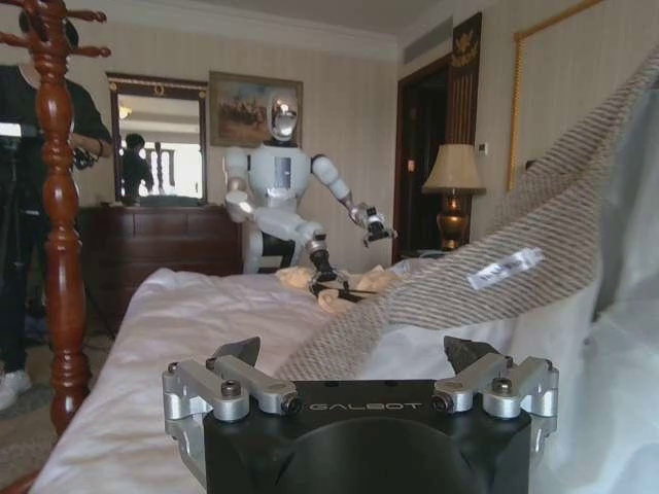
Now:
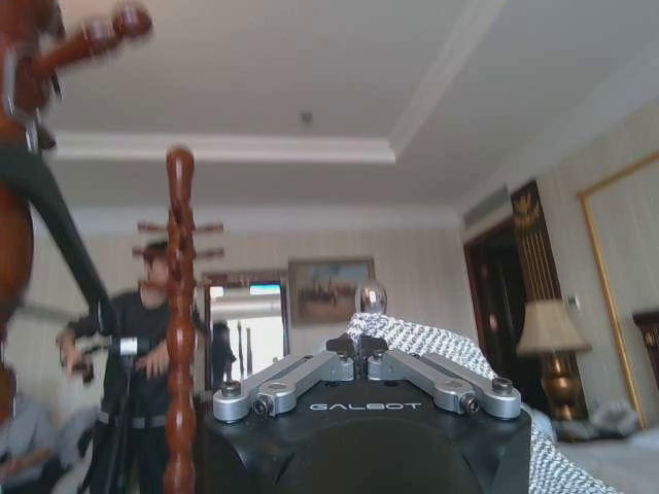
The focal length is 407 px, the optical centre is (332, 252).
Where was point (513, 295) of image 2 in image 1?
[435, 141]
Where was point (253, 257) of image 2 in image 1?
[169, 63]
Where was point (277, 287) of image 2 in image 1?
[196, 103]
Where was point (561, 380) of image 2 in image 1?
[454, 217]
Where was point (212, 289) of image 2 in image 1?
[121, 98]
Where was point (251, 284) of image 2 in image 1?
[166, 94]
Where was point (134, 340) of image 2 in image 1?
[16, 124]
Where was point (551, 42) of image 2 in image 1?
out of view
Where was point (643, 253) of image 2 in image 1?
[553, 104]
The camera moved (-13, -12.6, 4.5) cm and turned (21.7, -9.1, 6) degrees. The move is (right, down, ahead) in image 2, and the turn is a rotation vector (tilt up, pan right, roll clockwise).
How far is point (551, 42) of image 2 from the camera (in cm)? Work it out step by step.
In image 1: out of view, so can't triangulate
Depth by eye ~ 201.4 cm
